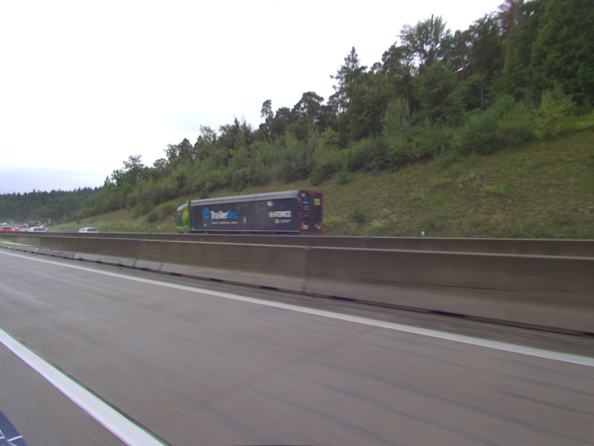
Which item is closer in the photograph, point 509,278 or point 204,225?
point 509,278

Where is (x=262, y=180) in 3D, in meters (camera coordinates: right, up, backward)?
(-5.04, 6.08, -53.63)

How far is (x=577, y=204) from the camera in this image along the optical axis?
25.4 meters

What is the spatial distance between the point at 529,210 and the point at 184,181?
56.5 metres

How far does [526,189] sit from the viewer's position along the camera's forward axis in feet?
94.7

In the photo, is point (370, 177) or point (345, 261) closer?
point (345, 261)

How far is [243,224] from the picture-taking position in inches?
1171

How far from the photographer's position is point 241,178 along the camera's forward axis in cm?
5764

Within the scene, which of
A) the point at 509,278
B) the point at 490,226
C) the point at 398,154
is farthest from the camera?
the point at 398,154

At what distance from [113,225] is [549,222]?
70.8m

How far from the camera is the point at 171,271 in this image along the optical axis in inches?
446

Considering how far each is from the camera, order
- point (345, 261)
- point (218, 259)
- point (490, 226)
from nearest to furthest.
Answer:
point (345, 261) < point (218, 259) < point (490, 226)

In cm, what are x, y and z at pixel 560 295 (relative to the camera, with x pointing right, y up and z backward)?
(366, -98, -534)

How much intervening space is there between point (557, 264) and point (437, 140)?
35.9 m

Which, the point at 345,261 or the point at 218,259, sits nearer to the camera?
the point at 345,261

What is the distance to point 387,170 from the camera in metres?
40.9

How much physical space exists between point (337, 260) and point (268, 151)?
68753mm

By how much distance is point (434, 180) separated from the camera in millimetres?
34983

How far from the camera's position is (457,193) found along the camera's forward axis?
3205 centimetres

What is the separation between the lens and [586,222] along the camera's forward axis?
2408 cm

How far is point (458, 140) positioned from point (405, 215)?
404 inches

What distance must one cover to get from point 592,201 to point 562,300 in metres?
25.3

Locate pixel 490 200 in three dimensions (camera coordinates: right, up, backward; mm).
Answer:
(14790, 1692, -29215)
